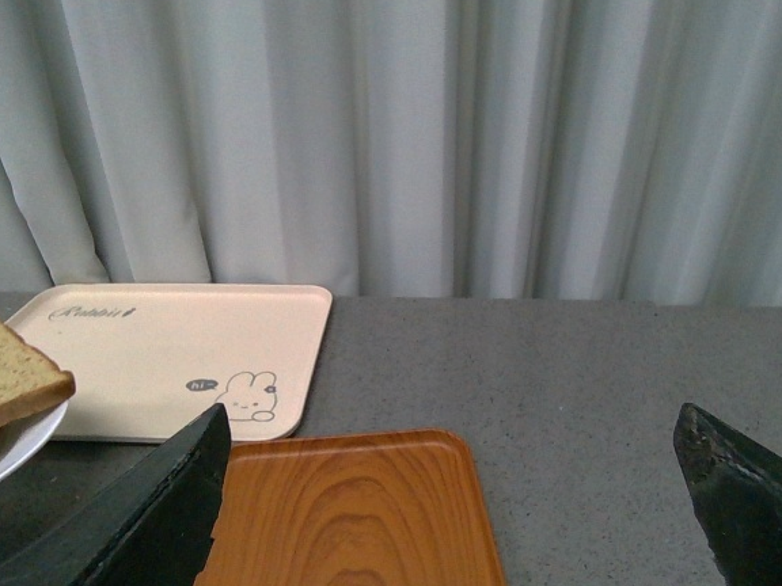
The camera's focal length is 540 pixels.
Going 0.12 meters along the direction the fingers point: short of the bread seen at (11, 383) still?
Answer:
Yes.
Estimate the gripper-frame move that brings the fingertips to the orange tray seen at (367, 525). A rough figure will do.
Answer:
0.03 meters to the left / 0.28 meters down / 0.19 meters forward.
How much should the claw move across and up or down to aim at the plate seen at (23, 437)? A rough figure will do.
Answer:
0.25 meters to the left / 0.18 meters down.
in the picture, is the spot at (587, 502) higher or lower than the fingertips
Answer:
Lower.
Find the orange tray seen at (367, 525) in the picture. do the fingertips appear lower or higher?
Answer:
Higher.
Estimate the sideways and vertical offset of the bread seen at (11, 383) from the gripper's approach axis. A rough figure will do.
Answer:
0.26 meters to the left / 0.16 meters down.
